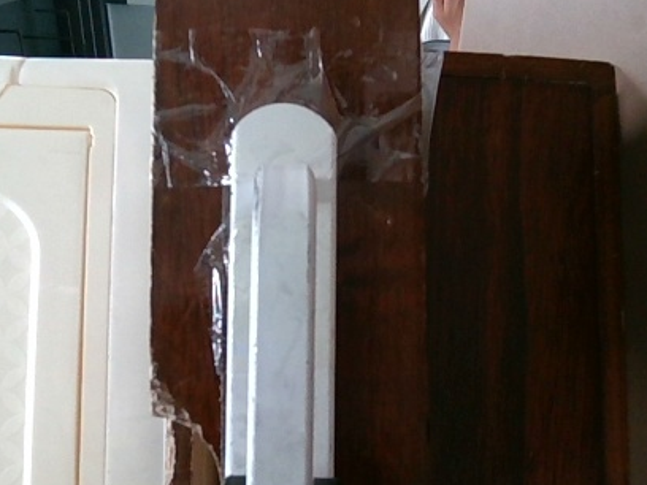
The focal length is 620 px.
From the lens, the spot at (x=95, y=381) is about 27.6 cm away.
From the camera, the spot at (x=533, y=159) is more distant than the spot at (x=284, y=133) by 14.1 cm.
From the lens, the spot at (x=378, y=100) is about 17.8 cm away.
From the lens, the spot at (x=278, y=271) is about 13.6 cm away.
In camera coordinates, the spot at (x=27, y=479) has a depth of 27.0 cm.
